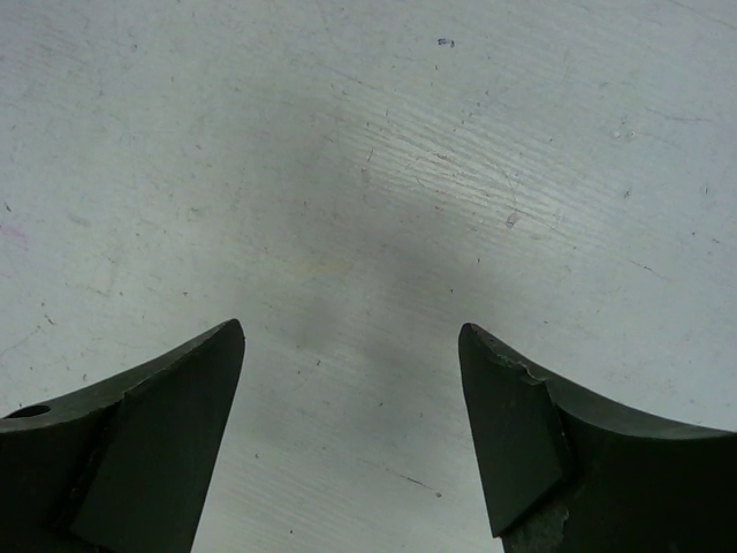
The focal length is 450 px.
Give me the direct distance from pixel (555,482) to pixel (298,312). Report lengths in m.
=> Approximately 0.148 m.
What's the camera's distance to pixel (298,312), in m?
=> Approximately 0.208 m.
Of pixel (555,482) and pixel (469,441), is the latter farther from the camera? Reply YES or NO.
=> YES.
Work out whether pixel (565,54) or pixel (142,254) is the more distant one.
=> Pixel (142,254).
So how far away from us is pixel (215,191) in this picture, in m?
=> Approximately 0.204 m.
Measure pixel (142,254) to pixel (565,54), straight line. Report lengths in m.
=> Approximately 0.204 m.
